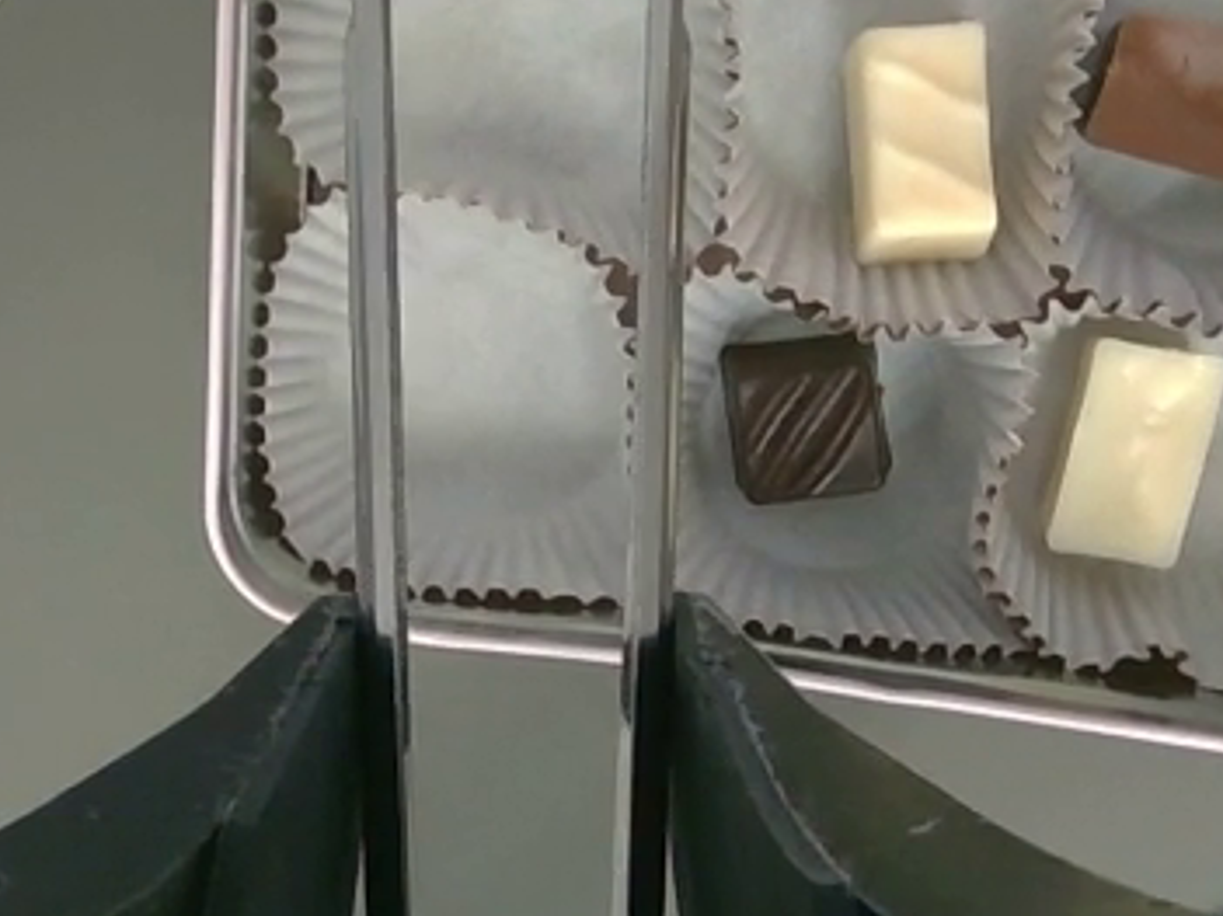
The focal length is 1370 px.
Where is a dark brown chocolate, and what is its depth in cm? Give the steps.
Position in the image: (810, 437)
Edge pixels: (728, 430), (880, 408)
Size in pixels = √((880 − 728)² + (430 − 408)²) = 154 px
True size ≈ 2.5 cm
Depth = focal length × true size / size in pixels = 1370 × 2.5 / 154 = 22.2 cm
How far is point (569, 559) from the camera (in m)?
0.23
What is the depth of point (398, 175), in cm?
21.8
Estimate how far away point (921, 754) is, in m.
0.26
